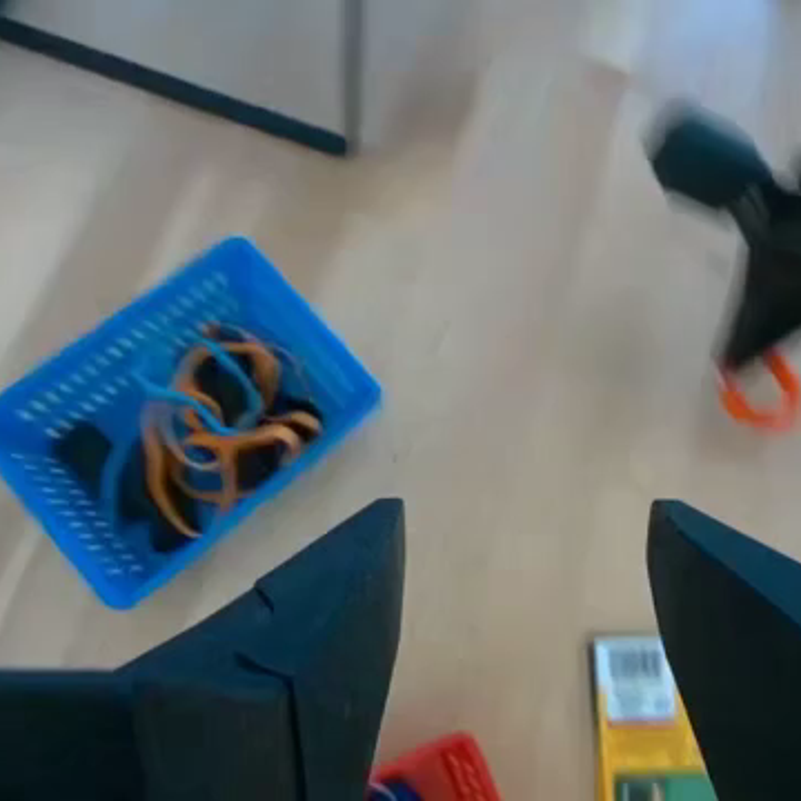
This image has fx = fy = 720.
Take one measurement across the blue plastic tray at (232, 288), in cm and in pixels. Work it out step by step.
Real size: about 15.3 cm
Edge pixels: (41, 522), (307, 306)
Size in the image = sqrt((307 - 41)^2 + (522 - 306)^2) = 343 px
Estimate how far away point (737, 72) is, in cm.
51.2
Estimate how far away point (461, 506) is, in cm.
39.7
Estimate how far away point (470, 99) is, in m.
0.470
